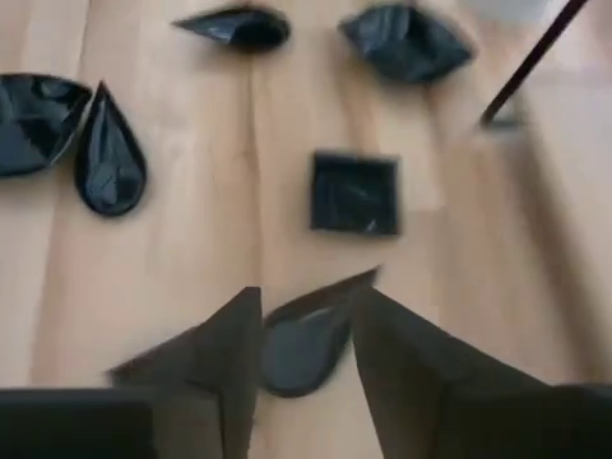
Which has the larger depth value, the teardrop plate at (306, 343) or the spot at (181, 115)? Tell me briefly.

The spot at (181, 115) is farther.

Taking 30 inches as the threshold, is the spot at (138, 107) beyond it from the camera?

No

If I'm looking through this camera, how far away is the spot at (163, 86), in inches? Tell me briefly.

I'd say 12.4 inches.

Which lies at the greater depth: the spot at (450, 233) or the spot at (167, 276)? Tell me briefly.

I think the spot at (450, 233).

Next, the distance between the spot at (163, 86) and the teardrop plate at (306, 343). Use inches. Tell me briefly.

It comes to 8.7 inches.

